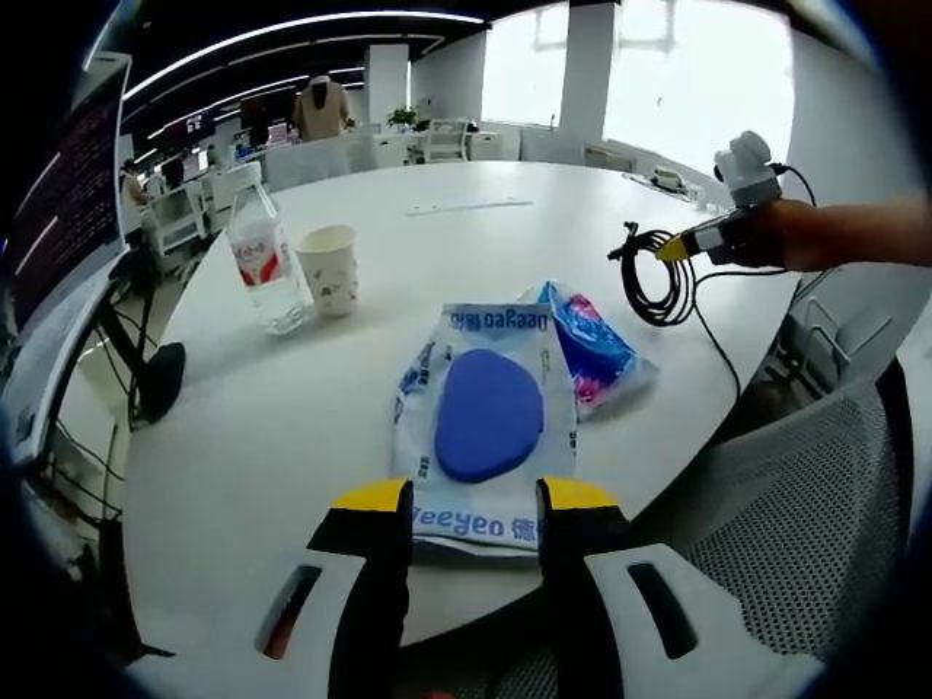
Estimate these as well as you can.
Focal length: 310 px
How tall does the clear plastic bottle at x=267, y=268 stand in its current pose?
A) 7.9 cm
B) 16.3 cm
B
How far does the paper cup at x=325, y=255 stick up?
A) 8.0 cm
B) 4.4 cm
A
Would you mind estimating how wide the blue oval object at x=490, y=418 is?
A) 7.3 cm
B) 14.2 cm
A
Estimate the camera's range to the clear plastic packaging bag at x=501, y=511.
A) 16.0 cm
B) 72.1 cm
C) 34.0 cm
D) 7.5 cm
A
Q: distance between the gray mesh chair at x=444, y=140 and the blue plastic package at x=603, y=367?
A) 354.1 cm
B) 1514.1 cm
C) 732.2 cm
A
